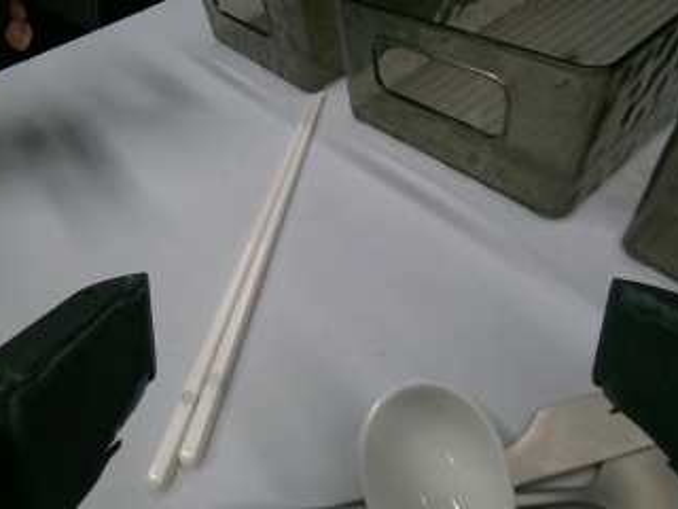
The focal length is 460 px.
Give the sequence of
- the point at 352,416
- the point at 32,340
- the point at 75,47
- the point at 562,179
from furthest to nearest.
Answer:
the point at 75,47 > the point at 562,179 > the point at 352,416 > the point at 32,340

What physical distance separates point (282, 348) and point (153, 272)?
0.09 meters

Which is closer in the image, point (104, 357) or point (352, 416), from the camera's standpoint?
point (104, 357)

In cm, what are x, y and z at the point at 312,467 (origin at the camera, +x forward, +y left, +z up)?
(16.4, 1.0, -7.6)

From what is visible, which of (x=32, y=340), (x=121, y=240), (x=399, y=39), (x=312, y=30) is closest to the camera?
(x=32, y=340)

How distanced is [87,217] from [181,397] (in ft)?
0.51

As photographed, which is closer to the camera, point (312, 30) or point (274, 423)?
point (274, 423)

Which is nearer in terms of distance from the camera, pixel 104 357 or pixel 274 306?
pixel 104 357

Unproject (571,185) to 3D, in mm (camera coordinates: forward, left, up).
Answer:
(202, -101, 30)

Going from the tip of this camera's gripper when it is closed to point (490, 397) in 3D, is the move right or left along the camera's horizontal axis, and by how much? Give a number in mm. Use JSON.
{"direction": "right", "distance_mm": 50}

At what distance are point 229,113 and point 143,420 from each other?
222 mm

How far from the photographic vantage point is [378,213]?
0.788ft

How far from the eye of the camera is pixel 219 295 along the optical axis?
222 mm

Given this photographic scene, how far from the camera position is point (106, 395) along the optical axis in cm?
7.0

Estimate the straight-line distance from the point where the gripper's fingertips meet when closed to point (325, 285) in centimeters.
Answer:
10.4

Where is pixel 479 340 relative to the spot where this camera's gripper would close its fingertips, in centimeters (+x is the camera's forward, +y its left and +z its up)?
(7.3, -5.1, -2.8)

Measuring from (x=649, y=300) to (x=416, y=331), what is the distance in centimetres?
12.0

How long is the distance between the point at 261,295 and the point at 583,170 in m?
0.15

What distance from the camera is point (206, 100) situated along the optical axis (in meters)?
0.35

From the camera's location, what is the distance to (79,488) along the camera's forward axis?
63mm

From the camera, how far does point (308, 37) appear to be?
0.968ft

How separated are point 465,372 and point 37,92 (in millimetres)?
443

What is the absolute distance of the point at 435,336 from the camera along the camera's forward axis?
190 mm

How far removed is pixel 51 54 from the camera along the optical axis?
0.46 meters

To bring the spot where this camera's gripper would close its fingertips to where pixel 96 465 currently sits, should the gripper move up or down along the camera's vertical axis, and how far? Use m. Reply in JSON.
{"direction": "down", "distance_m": 0.025}

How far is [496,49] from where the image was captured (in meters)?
0.18

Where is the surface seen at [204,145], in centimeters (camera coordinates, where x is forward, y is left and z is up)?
(30.9, 9.1, 7.4)
